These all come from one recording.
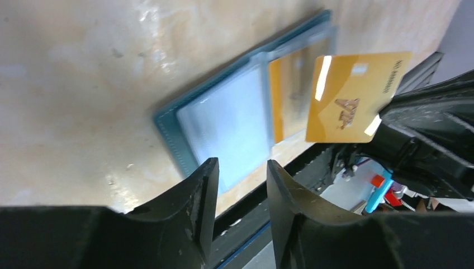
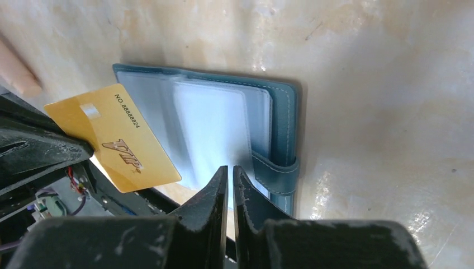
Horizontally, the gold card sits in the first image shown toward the right.
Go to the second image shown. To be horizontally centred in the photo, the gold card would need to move right.
